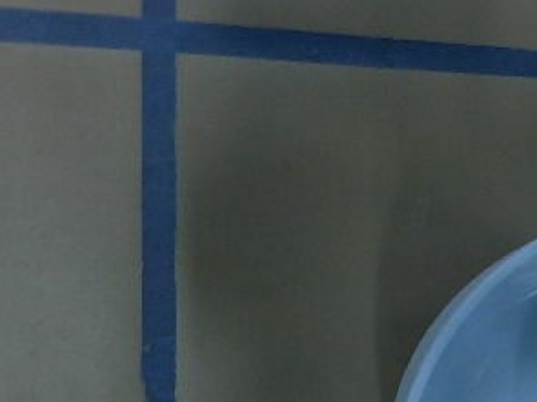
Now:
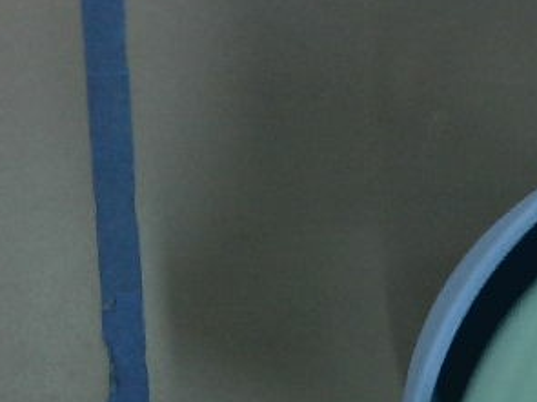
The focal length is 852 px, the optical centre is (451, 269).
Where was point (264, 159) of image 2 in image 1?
[281, 231]
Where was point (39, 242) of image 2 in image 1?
[94, 294]
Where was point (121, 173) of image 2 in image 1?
[164, 240]
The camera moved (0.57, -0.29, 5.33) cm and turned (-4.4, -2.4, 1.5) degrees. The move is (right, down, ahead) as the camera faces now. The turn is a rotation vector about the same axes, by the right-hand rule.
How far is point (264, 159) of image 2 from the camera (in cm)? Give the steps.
In image 1: (281, 231)
Lens distortion: small
Without the rotation = (281, 231) rotated by (4.4, 2.4, -1.5) degrees = (315, 170)
Disparity in x = 315 − 264 = 51 px
Pixels from centre = 315 − 451 = -136 px
Depth = (focal length × move right − pixels from centre × move ahead) ÷ disparity = (852 × 0.57 − (-136) × 5.33) ÷ 51 = (485.64 − (-724.88)) ÷ 51 = 1210.52 ÷ 51 = 23.7 cm
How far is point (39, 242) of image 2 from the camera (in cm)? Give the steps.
In image 1: (94, 294)
Lens distortion: small
Without the rotation = (94, 294) rotated by (4.4, 2.4, -1.5) degrees = (135, 237)
Disparity in x = 135 − 39 = 96 px
Pixels from centre = 135 − 451 = -316 px
Depth = (focal length × move right − pixels from centre × move ahead) ÷ disparity = (852 × 0.57 − (-316) × 5.33) ÷ 96 = (485.64 − (-1684.28)) ÷ 96 = 2169.92 ÷ 96 = 22.6 cm
